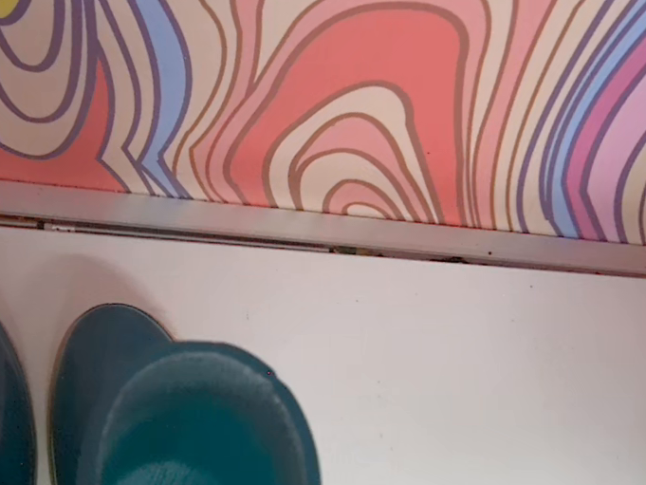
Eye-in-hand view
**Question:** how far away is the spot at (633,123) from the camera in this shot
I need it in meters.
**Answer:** 0.404 m

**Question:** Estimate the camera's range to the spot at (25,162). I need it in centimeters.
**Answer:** 37.5 cm

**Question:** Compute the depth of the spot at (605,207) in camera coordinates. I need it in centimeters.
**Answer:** 48.3 cm

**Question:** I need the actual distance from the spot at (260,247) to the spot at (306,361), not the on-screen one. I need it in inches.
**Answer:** 3.1 in

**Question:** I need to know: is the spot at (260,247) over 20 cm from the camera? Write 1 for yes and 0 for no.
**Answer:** 1

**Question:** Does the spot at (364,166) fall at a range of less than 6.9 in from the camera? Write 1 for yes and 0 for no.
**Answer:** 0

